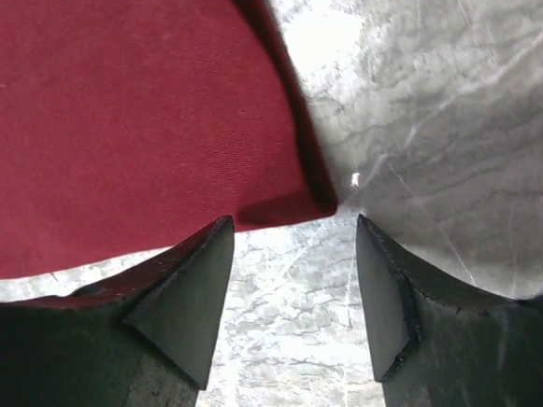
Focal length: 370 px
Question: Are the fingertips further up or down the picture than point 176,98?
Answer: Down.

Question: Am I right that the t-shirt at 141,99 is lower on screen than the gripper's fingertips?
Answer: No.

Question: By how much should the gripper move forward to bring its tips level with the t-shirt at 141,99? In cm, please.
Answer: 5.4 centimetres.

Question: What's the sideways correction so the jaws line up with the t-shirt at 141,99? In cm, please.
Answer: Left by 7.1 centimetres.

